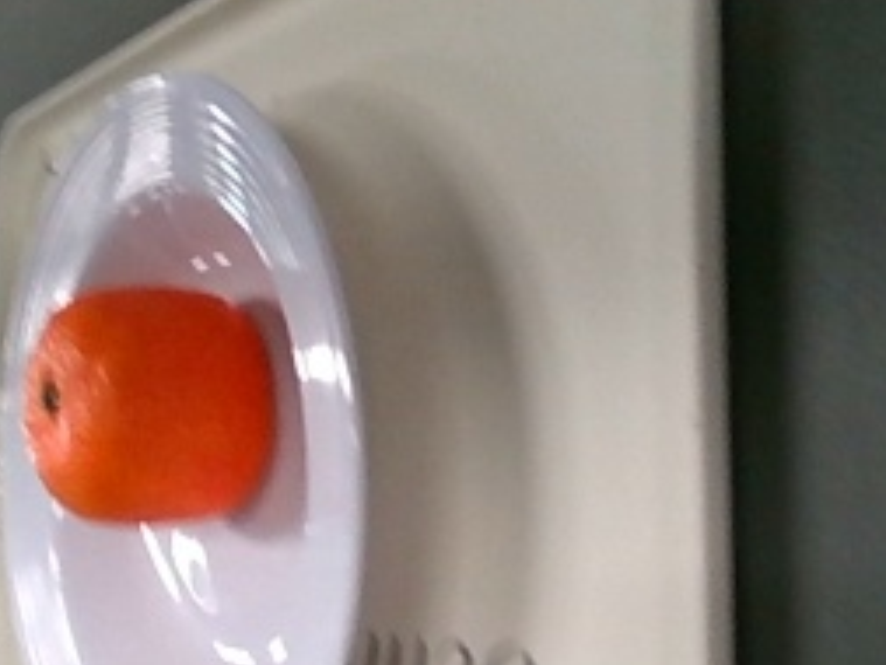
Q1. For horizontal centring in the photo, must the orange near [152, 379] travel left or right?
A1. Right.

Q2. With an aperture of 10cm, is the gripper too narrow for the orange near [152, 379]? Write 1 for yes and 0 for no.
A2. 0

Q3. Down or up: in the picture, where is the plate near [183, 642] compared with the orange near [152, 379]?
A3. Down.

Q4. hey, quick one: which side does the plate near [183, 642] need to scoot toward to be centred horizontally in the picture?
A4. Right.

